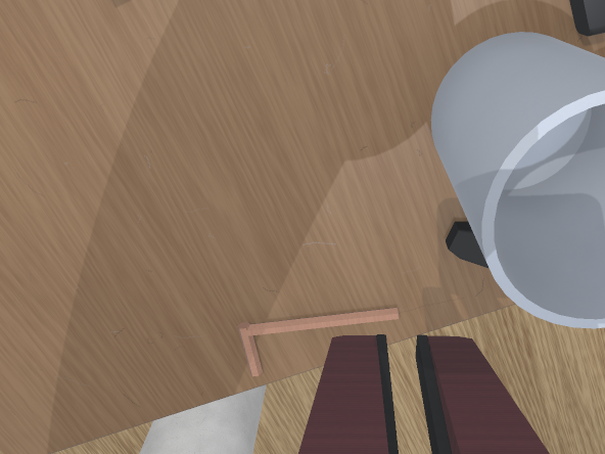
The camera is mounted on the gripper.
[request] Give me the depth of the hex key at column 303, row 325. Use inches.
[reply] Estimated at 10.4 inches.
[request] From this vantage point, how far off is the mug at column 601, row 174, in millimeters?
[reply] Estimated at 196 millimeters.
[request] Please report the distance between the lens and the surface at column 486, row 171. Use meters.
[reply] 0.136 meters, roughly.
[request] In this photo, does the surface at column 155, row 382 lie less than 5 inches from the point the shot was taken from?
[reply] No.
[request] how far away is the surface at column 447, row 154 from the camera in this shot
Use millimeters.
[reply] The surface at column 447, row 154 sits about 185 millimeters away.
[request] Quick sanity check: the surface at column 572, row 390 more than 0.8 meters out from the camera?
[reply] Yes.
